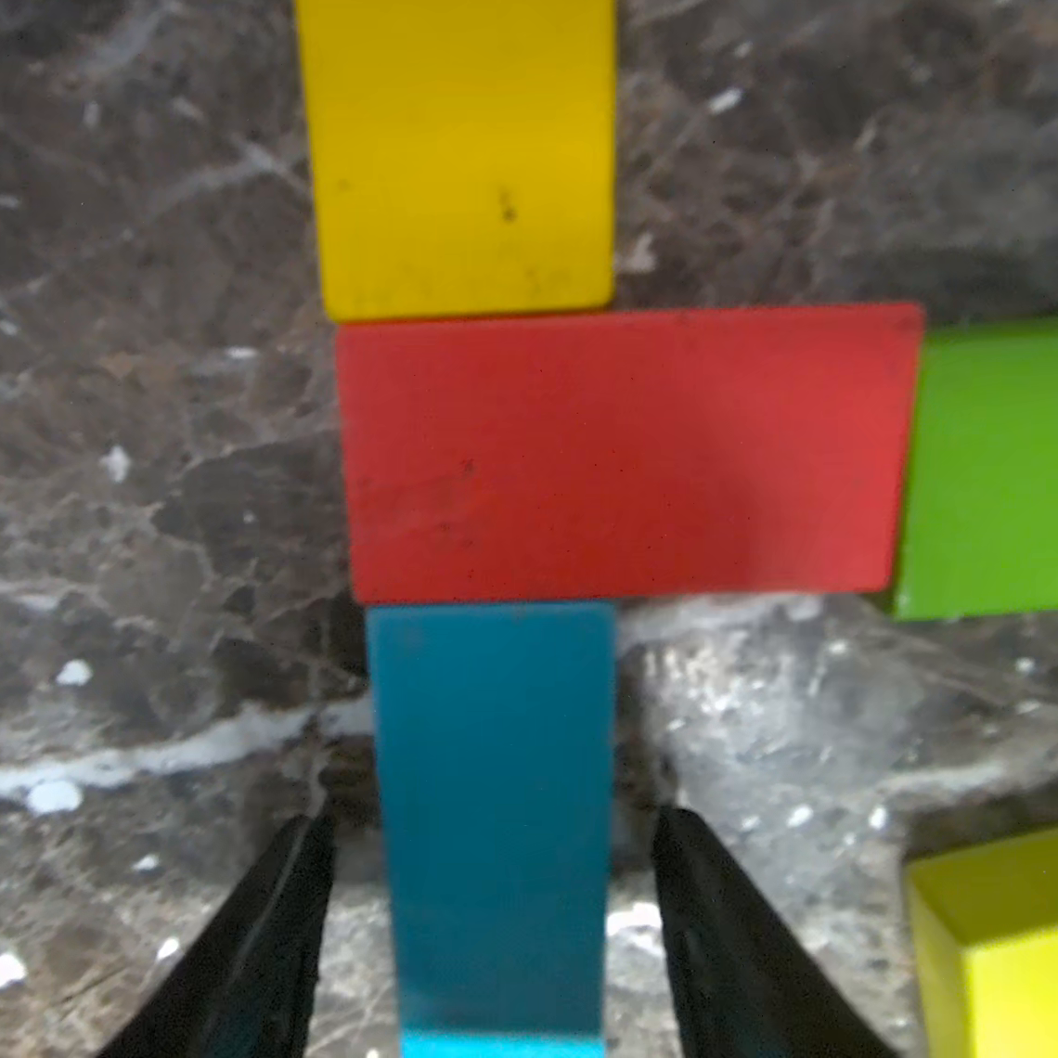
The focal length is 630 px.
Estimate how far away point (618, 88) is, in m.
0.071
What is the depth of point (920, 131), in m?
0.071
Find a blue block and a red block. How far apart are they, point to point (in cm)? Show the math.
Blue block: pixel (493, 680), depth ≈ 7.2 cm
Red block: pixel (629, 452), depth ≈ 6.5 cm
Offset across the image ≈ 2.8 cm
Depth offset = 7.2 − 6.5 = 0.7 cm
Straight-line distance = √(offset across the image² + depth offset²) = √(2.8² + 0.7²) = 2.9 cm
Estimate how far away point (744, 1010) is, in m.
0.065
